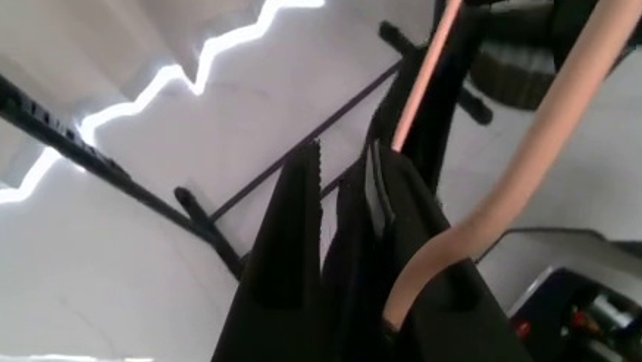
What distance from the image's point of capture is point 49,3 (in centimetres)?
102.7

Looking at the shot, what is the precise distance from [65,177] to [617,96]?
1473mm

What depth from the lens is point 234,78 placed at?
138.5 centimetres

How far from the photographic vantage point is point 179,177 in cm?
130.1

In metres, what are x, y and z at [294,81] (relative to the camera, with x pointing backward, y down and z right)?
(-1.363, -0.284, -0.076)

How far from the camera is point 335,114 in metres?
1.31

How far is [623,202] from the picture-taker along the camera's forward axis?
1.13 meters

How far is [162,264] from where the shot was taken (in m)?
1.21

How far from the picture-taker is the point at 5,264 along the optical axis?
1.25m

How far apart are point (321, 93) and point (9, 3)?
0.77 m

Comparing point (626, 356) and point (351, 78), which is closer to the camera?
point (626, 356)

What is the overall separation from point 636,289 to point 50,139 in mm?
950

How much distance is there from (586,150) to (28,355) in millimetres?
1466

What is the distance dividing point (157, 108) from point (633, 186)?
1252 mm

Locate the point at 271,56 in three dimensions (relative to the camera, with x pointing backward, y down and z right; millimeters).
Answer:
(-1395, -365, -147)

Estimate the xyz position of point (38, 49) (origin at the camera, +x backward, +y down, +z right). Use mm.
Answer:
(-1091, -310, -664)

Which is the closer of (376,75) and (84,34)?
(84,34)

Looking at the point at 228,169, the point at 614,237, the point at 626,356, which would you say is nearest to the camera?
the point at 626,356

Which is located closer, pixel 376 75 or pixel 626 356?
pixel 626 356

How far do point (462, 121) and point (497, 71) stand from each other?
0.16 m

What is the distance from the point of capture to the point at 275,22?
142.6 centimetres

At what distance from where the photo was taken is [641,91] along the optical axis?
1207 mm

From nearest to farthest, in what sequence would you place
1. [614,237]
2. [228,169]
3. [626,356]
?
[626,356], [614,237], [228,169]
